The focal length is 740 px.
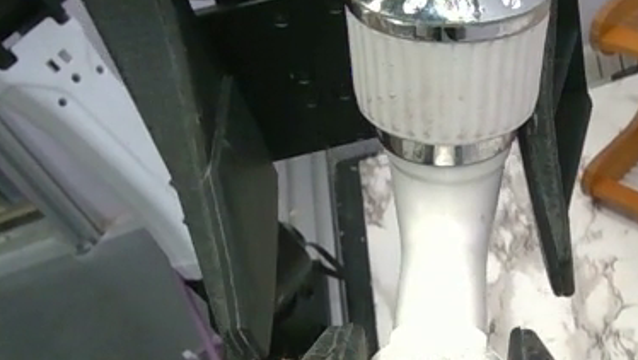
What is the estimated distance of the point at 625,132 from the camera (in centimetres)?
65.6

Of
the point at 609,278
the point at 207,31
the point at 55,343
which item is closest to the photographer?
the point at 207,31

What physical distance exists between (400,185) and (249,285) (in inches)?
1.78

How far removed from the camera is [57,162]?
34.14 inches

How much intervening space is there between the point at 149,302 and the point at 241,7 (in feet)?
2.098

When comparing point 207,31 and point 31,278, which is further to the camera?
point 31,278

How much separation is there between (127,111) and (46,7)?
0.076 meters

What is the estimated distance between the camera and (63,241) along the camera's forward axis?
928 mm

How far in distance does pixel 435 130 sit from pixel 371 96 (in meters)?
0.014

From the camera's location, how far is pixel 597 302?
0.579m

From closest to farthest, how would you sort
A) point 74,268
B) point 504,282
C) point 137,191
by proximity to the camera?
1. point 137,191
2. point 504,282
3. point 74,268

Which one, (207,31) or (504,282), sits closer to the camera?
(207,31)

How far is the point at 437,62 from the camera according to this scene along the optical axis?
0.127 m

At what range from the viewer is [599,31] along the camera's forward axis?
57.3 cm

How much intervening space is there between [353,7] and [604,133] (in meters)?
0.650

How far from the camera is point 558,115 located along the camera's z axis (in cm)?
19.5

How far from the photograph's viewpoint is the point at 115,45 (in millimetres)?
178

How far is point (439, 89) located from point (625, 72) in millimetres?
735

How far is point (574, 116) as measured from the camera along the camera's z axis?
19.8 cm

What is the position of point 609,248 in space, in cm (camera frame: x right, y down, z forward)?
(25.4, 5.8, 61.5)

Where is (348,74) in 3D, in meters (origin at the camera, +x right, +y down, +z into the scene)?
(0.009, -0.029, 0.211)

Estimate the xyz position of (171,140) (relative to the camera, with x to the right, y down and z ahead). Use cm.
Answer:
(-3.1, -0.8, 17.4)
